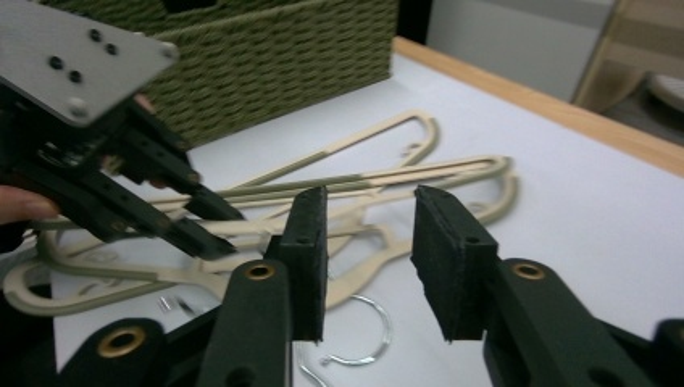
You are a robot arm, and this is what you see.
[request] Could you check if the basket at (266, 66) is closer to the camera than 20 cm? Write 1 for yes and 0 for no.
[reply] 0
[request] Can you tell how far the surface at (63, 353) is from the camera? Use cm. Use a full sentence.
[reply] The camera is separated from the surface at (63, 353) by 22.2 cm.
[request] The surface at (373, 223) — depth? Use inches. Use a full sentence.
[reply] The surface at (373, 223) is at a depth of 11.6 in.
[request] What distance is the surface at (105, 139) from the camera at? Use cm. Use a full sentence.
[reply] The z-distance from the camera to the surface at (105, 139) is 18.9 cm.
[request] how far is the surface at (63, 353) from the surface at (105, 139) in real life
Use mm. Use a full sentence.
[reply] The direct distance between the surface at (105, 139) and the surface at (63, 353) works out to 145 mm.
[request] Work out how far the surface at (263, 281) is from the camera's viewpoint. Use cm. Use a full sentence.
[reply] Measured from the camera, the surface at (263, 281) is 7.0 cm away.
